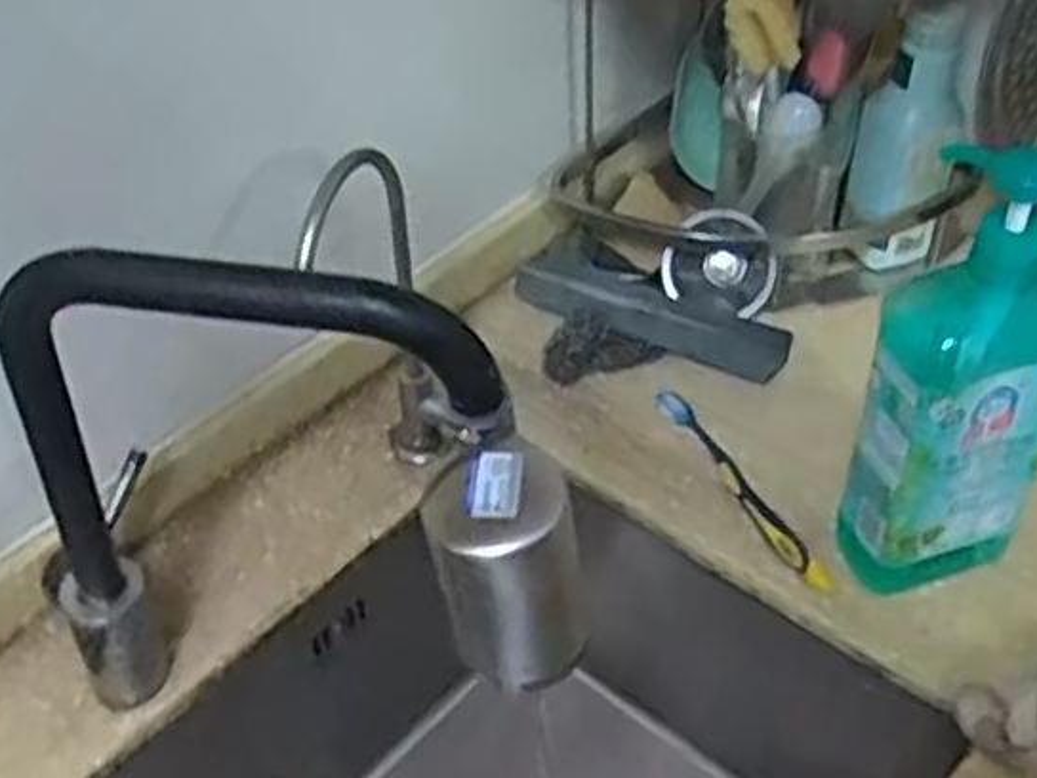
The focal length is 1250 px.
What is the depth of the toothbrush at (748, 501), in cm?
79.8
